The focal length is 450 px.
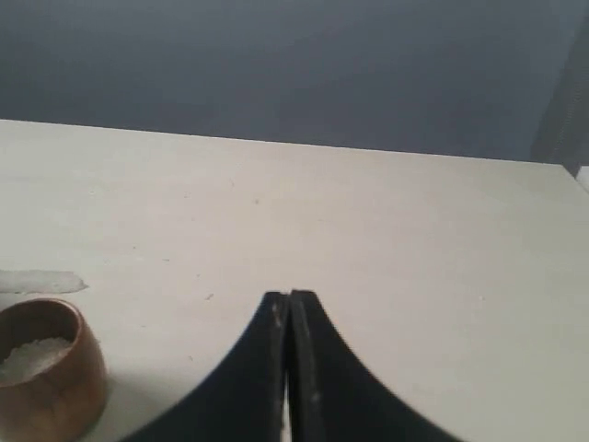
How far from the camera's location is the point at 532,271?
47.0cm

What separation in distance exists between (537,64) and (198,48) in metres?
0.650

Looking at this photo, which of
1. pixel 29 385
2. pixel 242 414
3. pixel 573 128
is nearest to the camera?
pixel 242 414

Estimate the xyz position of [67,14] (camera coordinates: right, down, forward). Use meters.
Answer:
(-0.439, -0.366, 0.891)

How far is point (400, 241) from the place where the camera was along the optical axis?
50.2 centimetres

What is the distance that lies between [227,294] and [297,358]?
34.3 centimetres

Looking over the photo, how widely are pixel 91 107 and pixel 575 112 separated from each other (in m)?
0.998

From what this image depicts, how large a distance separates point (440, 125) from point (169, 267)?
694 mm

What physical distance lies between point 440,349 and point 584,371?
11.4cm

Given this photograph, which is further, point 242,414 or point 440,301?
point 440,301

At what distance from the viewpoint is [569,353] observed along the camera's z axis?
0.383 m

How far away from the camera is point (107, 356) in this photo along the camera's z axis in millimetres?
358

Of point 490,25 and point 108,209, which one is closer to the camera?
point 108,209

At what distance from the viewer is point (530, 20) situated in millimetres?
817

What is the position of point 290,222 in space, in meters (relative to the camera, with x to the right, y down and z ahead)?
(-0.004, 0.023, 0.523)

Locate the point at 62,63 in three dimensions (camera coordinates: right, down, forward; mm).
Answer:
(-479, -288, 949)

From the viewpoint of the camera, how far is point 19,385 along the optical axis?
0.248m

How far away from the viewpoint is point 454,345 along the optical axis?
38.4cm

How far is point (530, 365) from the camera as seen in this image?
371 mm

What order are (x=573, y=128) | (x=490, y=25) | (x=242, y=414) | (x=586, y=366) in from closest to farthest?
(x=242, y=414)
(x=586, y=366)
(x=490, y=25)
(x=573, y=128)

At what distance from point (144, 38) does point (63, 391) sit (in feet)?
2.585

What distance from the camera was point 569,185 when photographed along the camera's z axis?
0.626 metres
